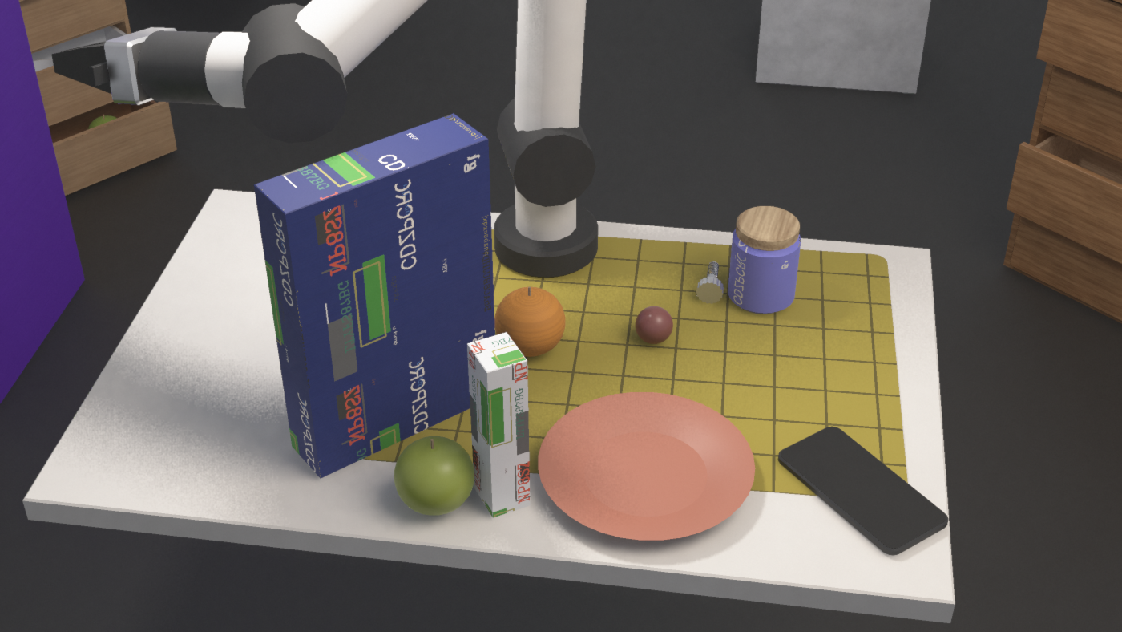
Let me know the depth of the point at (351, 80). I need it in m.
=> 3.51 m.
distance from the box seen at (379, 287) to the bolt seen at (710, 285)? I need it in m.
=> 0.43 m.
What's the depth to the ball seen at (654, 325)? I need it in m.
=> 1.58 m.
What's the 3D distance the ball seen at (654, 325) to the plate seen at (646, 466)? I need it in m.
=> 0.19 m.
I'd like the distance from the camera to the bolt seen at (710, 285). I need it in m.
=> 1.64 m.
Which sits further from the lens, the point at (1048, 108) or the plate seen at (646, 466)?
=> The point at (1048, 108).
